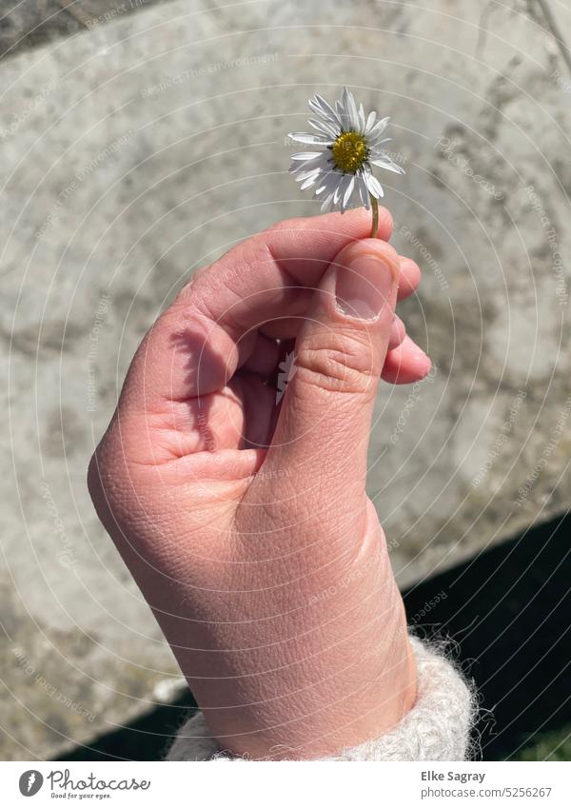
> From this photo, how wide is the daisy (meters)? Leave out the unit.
0.024
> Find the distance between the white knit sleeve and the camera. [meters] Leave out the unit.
0.317
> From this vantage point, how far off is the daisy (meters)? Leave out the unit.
0.291
